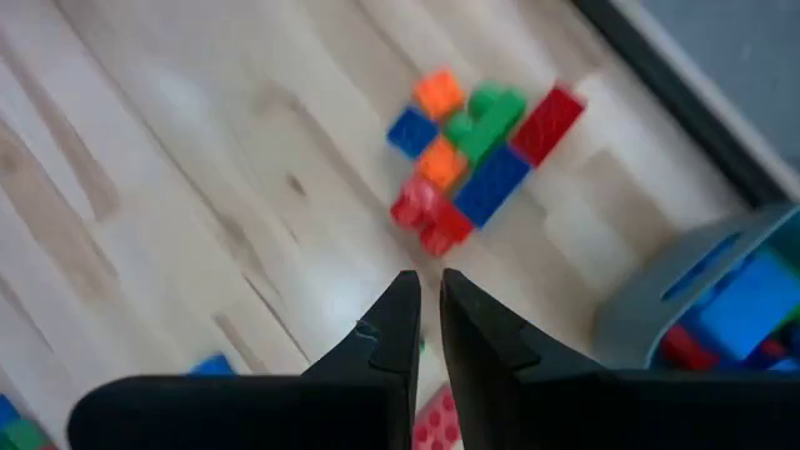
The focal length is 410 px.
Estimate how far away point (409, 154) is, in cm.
32.3
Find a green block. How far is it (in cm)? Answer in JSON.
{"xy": [493, 126], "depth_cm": 30.8}
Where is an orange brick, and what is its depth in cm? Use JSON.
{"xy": [438, 91], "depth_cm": 32.5}
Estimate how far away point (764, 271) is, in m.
0.258
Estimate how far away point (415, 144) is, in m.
0.324
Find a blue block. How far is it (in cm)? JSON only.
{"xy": [504, 169], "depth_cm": 31.6}
